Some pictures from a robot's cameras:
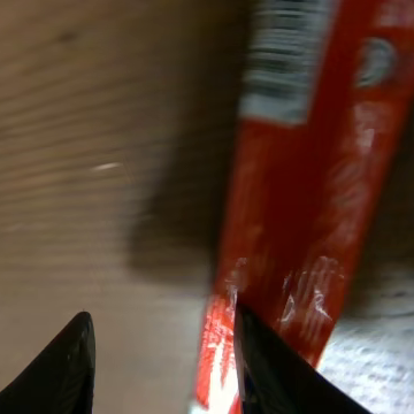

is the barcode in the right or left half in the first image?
right
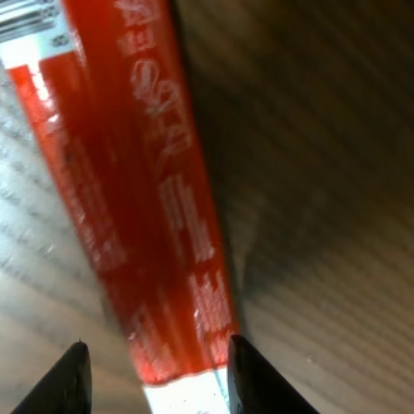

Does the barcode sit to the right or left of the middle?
left
